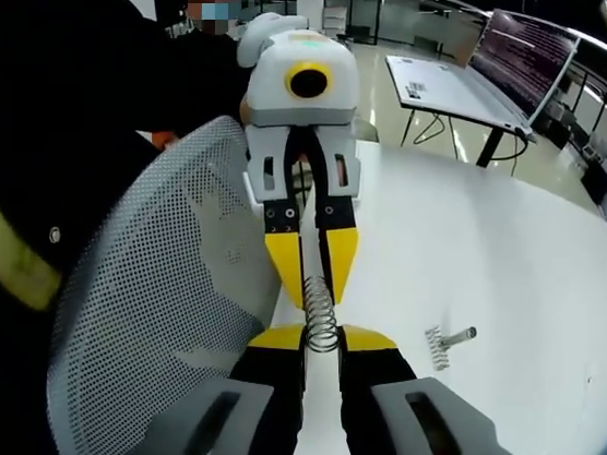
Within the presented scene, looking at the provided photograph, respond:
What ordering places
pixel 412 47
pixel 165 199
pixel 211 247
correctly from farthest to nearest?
1. pixel 412 47
2. pixel 211 247
3. pixel 165 199

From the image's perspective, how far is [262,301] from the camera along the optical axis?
0.275 metres

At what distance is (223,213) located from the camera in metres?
0.229

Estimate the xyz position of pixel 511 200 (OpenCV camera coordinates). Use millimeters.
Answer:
(430, -57, 334)

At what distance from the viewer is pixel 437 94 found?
0.989 ft

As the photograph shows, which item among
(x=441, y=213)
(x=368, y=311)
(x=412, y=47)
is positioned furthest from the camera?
(x=412, y=47)

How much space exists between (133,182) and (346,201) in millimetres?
169

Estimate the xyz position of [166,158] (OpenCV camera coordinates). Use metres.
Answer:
(-0.120, -0.059, 0.170)

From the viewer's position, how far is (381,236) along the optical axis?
0.994ft

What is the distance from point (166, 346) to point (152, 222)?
0.368 feet

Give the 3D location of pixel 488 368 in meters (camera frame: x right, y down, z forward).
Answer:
(0.221, 0.174, 0.173)

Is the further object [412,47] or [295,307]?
[412,47]

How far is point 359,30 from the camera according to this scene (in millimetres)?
3994

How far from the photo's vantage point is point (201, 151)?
0.636 ft

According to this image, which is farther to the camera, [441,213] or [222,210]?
[441,213]

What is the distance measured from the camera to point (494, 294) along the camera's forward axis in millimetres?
231

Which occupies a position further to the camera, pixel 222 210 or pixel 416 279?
pixel 416 279

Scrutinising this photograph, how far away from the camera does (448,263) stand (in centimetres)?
26.8

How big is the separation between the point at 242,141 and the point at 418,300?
27.0 centimetres

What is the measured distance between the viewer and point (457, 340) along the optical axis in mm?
175

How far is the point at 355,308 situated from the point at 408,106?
0.986 feet

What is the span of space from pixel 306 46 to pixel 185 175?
0.148 m

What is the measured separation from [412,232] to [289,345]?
0.890 ft
